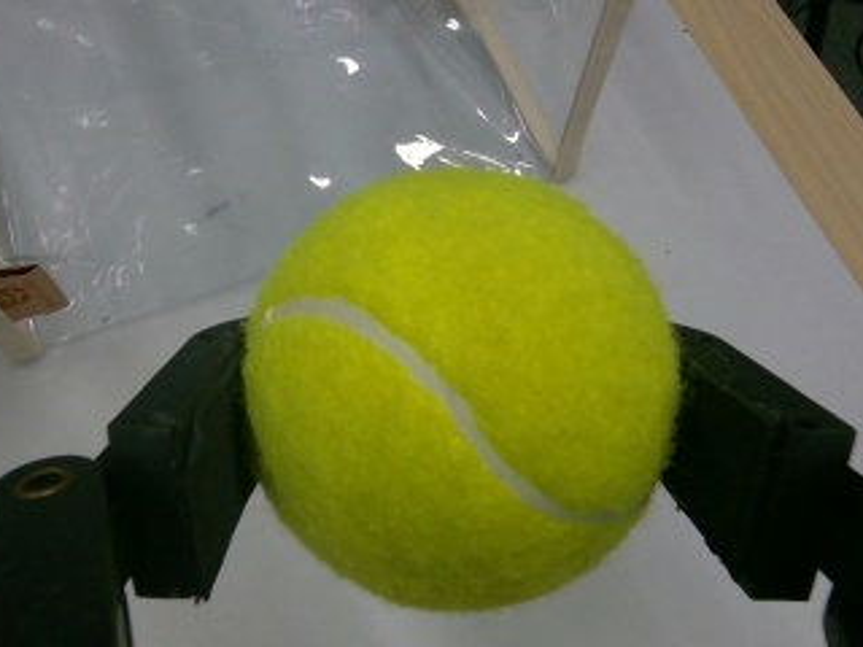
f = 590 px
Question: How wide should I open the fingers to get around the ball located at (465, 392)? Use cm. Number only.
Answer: 5.7

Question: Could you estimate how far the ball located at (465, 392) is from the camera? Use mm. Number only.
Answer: 64

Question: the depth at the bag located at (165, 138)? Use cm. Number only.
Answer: 26.0

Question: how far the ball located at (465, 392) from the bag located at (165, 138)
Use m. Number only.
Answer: 0.243

